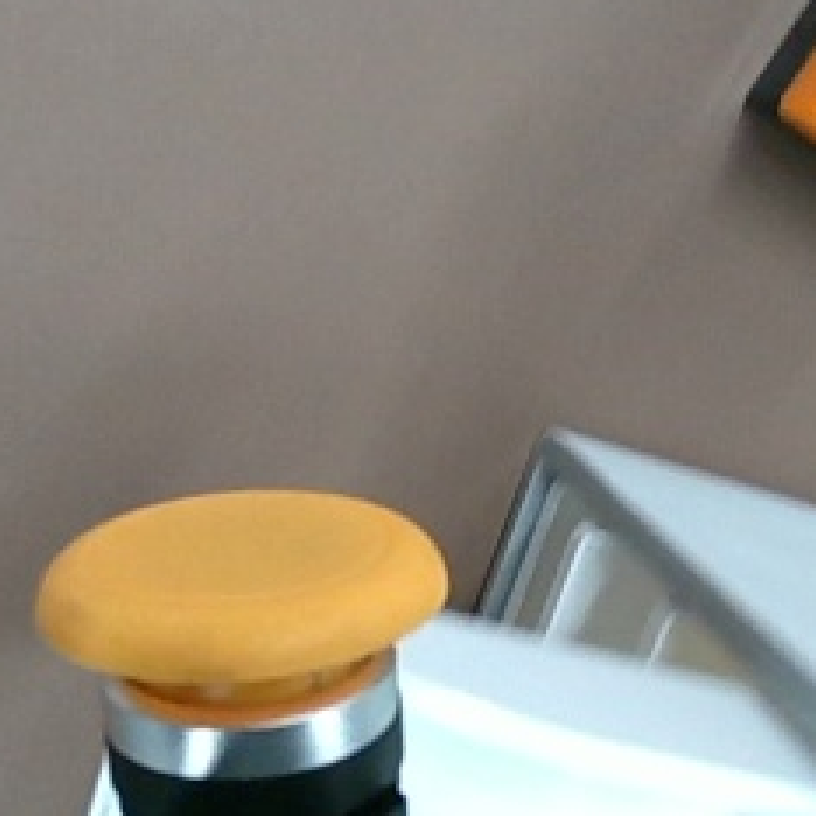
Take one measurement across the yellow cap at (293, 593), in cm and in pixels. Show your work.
Real size ≈ 3.9 cm
Endpoints: (40, 593), (446, 593)
Size in the image = 446 − 40 = 406 px
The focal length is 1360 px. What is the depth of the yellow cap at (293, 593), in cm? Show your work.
Distance = focal length × real size / size in the image = 1360 × 3.9 / 406 = 13.1 cm
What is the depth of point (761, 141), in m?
0.493
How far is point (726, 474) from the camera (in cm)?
54.1
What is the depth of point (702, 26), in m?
0.477
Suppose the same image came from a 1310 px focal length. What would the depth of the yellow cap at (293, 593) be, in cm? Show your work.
Distance = focal length × real size / size in the image = 1310 × 3.9 / 406 = 12.6 cm
